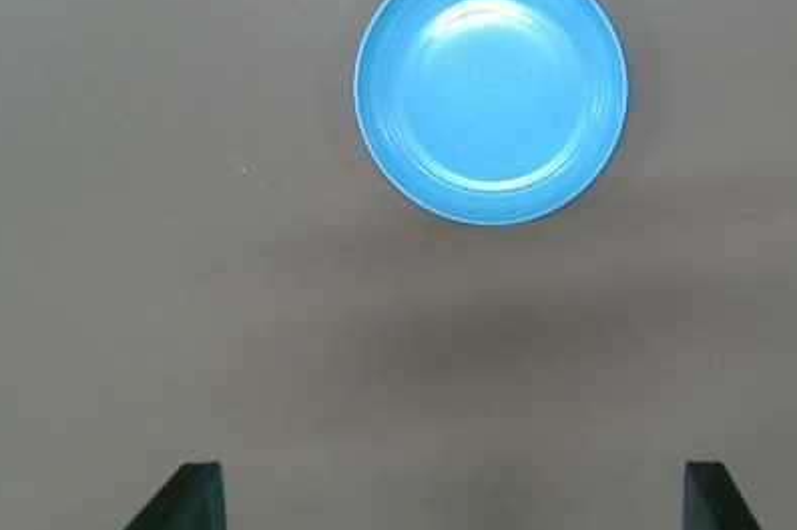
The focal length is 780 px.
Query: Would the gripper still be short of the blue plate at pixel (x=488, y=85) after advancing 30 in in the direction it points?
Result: no
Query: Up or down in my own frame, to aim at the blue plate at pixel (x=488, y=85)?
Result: up
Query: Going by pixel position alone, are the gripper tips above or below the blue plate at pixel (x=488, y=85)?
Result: below
